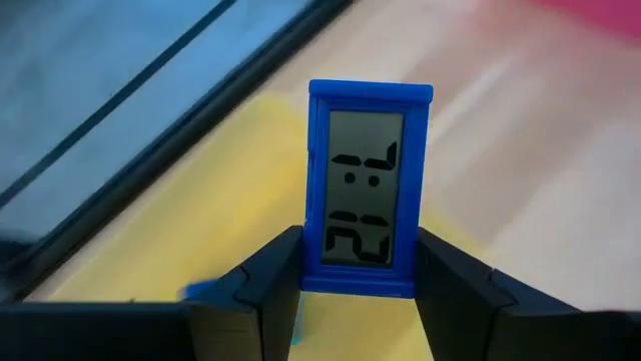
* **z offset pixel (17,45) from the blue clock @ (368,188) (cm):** 170.5
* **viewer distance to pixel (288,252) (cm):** 8.3
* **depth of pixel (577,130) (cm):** 24.0
